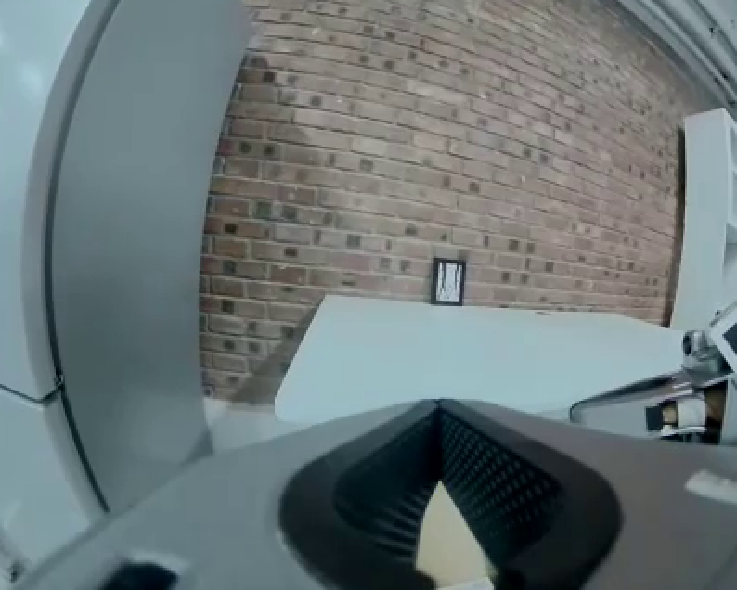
Query: Is the spot at pixel [678, 223] nearer to the point the photo was taken from than the spot at pixel [405, 151]?
Result: No.
Query: Is it the case that the spot at pixel [422, 140] is closer to the camera than the spot at pixel [628, 253]?
Result: Yes.
Query: In this picture, how far from the camera is the spot at pixel [394, 180]?
Result: 0.822 metres.
Query: What's the range from the camera to the spot at pixel [409, 188]?
Result: 0.829 metres.
Query: If I'm looking through this camera, how far away is the spot at pixel [398, 117]?
Result: 0.780 metres.
Query: how far the spot at pixel [628, 253] from the spot at pixel [398, 117]
Result: 1.204 metres.
